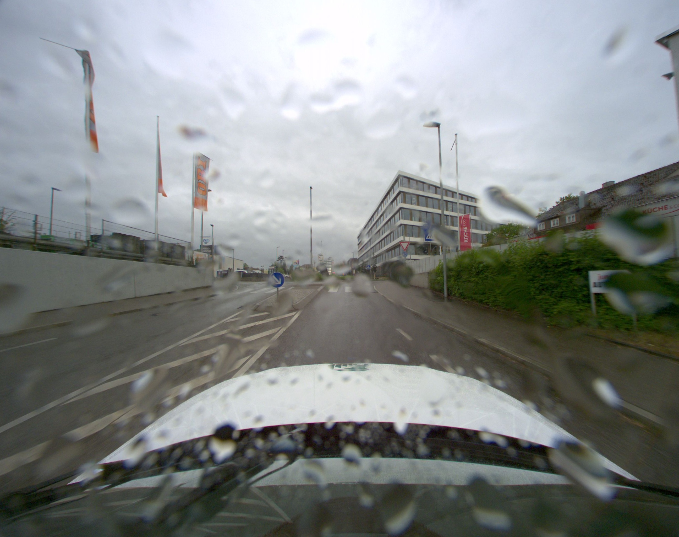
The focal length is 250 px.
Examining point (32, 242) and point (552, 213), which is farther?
point (552, 213)

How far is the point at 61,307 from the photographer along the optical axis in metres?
8.86

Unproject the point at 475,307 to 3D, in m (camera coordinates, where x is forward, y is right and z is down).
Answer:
(8.58, 4.41, 1.35)

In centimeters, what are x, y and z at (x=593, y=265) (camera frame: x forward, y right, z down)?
(541, 530, -4)

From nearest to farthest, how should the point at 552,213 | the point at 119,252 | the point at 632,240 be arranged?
the point at 632,240, the point at 119,252, the point at 552,213

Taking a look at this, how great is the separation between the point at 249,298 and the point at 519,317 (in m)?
8.61

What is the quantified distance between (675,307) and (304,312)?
9173mm

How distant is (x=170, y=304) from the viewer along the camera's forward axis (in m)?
10.6

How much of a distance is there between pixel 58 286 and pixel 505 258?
49.0ft

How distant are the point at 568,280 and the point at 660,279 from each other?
147 cm

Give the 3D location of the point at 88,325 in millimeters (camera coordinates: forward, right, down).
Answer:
(6797, -6846, 1527)

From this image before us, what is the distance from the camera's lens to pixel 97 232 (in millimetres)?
10789

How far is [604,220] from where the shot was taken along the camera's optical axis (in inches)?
829

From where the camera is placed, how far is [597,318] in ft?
16.9

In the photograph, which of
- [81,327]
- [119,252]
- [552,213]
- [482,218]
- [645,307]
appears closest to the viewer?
[645,307]

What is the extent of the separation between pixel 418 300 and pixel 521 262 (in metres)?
4.48

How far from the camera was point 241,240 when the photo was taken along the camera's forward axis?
30.6 feet

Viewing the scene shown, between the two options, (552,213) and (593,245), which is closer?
(593,245)

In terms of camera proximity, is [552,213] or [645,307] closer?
[645,307]

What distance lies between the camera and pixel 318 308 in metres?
9.68

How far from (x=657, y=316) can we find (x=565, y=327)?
5.21 feet

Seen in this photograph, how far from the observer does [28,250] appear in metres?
8.10

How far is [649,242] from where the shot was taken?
5.79 metres
